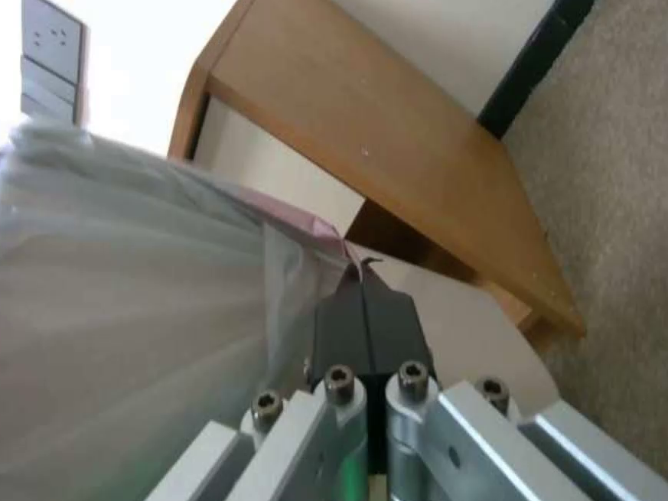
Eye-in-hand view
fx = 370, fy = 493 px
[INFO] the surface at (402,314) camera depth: 0.12 metres
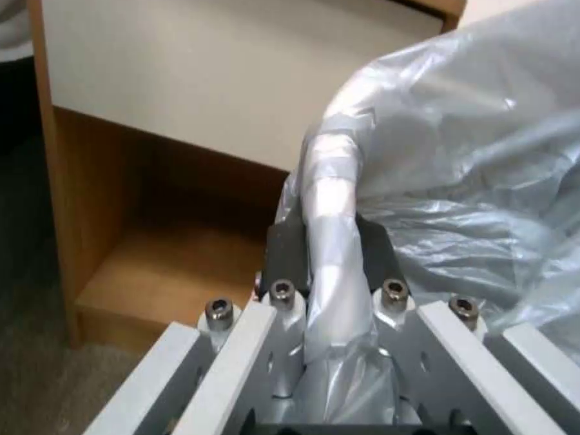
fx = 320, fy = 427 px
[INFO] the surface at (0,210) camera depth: 0.45 metres
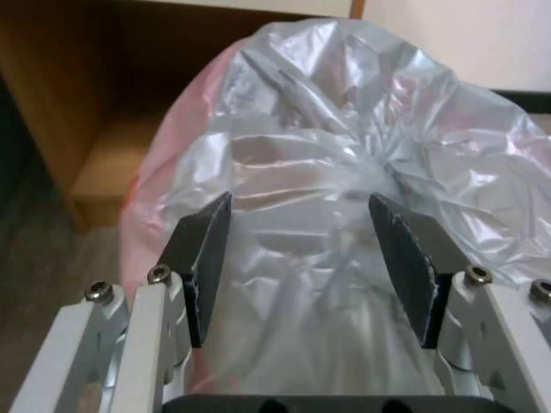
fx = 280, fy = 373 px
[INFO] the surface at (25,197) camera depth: 0.48 metres
